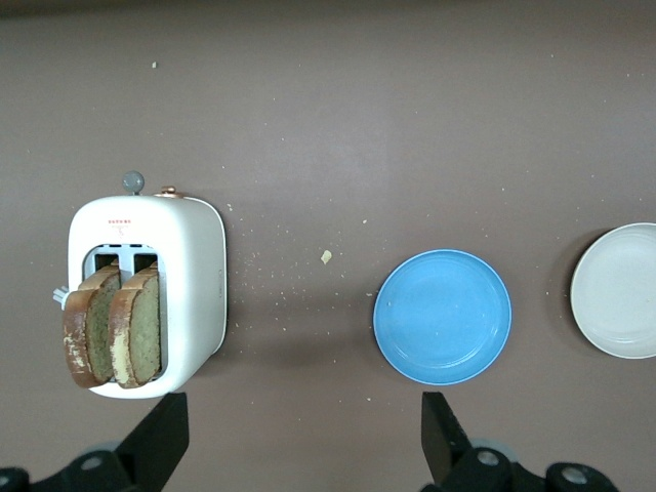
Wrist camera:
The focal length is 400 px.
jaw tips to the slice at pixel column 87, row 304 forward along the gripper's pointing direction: 0.193 m
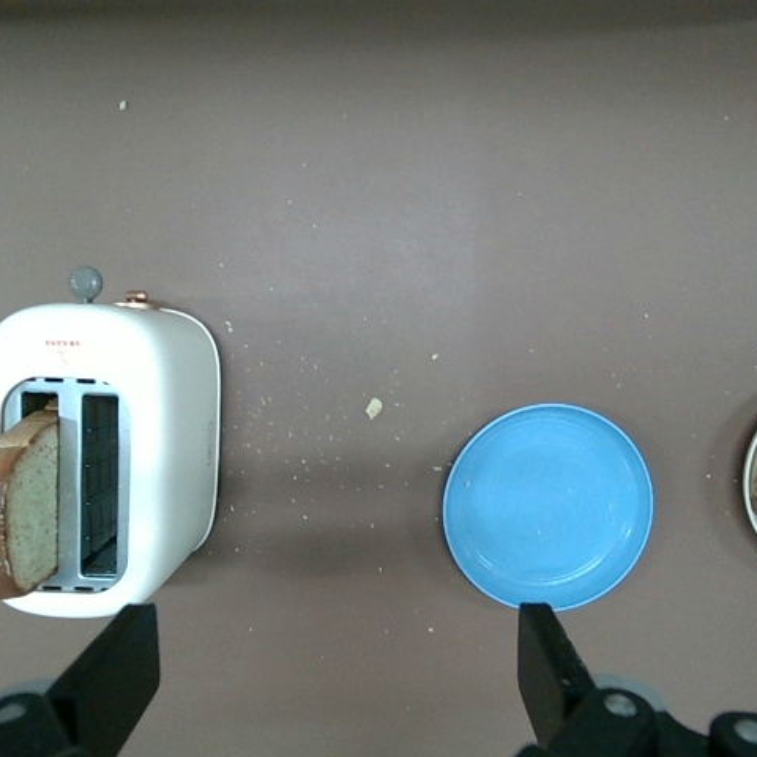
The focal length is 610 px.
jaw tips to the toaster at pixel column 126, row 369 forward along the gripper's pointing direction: 0.253 m
